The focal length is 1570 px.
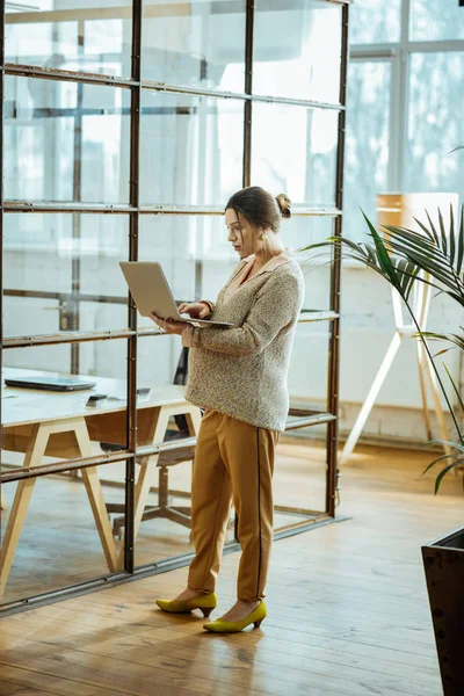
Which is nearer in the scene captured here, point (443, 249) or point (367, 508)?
point (443, 249)

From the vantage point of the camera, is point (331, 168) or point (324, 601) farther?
point (331, 168)

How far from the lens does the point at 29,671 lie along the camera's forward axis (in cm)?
441

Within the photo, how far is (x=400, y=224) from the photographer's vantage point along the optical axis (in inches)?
327

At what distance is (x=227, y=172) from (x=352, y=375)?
3696 mm

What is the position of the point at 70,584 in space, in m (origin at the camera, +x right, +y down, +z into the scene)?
(-0.56, 0.81, 5.40)

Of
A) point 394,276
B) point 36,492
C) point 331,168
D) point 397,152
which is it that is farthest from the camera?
point 397,152

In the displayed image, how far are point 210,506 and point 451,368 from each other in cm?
435

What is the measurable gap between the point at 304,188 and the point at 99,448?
1648mm

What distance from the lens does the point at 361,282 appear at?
377 inches

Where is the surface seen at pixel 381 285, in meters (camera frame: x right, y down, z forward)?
(0.90, -0.38, 9.53)

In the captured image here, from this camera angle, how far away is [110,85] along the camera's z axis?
5328 millimetres

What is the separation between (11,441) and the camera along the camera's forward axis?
499 centimetres

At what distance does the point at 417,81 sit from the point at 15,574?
5174 millimetres

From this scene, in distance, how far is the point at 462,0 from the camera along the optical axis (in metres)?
4.46

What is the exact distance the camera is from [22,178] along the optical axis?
5.11m

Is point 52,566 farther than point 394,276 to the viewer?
Yes

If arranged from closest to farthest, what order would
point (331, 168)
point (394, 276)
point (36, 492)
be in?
point (394, 276)
point (36, 492)
point (331, 168)

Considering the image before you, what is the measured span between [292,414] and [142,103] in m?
1.71

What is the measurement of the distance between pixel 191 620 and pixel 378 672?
0.82 meters

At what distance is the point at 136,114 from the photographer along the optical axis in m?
5.44

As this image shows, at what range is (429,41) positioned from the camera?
30.5 ft

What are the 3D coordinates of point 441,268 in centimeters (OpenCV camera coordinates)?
(55, -21, 416)
